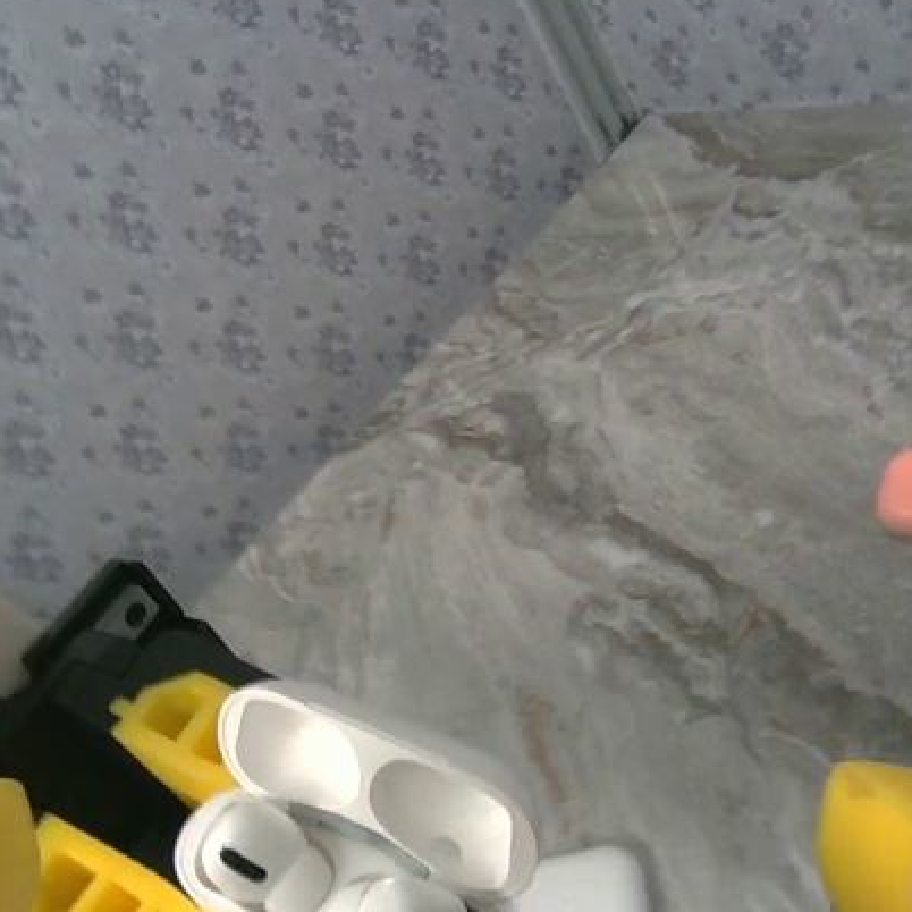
What move in the plane perpendicular to the gripper's axis makes the tool tip face the white earbud at (259, 860) head-on? In m, please. -> Left 0.03 m / down 0.04 m.
Where does the white charging case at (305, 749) sit, left or right, with respect to the gripper? -> Left.
If we only count the gripper's forward direction, how far is the white charging case from the fingertips? In m, please. -> 0.05 m.
Along the line the hand is pointing, how far ahead of the fingertips does the white earbud at (259, 860) lie? In m, please. -> 0.03 m.
